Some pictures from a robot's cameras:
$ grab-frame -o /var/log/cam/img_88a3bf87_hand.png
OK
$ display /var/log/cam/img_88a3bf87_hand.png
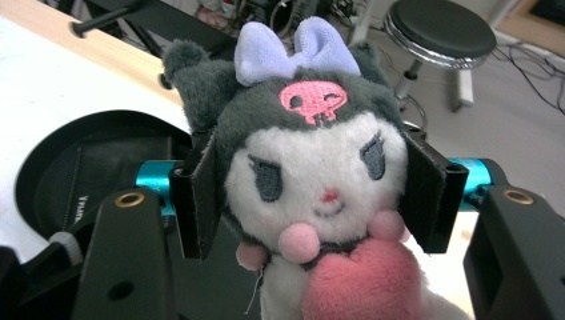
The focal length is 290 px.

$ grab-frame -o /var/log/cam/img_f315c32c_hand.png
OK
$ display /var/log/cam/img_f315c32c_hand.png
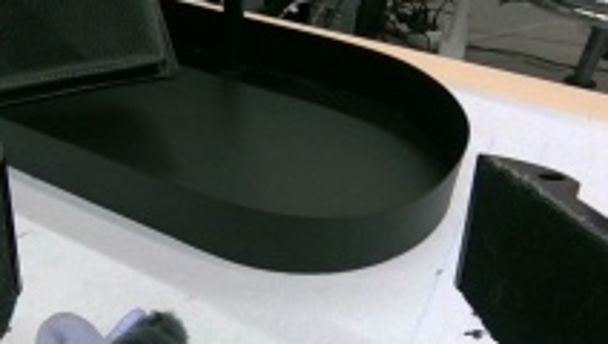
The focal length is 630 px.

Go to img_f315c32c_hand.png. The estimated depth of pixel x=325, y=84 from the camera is 367mm.
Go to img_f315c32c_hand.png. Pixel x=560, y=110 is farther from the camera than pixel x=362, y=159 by 60mm.
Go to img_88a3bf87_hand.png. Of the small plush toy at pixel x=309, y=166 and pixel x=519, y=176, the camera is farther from pixel x=519, y=176.
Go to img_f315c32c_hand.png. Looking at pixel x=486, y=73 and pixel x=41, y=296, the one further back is pixel x=486, y=73.
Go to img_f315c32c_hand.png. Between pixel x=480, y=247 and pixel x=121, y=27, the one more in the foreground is pixel x=480, y=247.
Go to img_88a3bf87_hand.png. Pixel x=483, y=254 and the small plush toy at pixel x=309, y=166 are 49mm apart.
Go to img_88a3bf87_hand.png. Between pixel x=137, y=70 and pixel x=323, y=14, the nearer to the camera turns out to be pixel x=137, y=70.
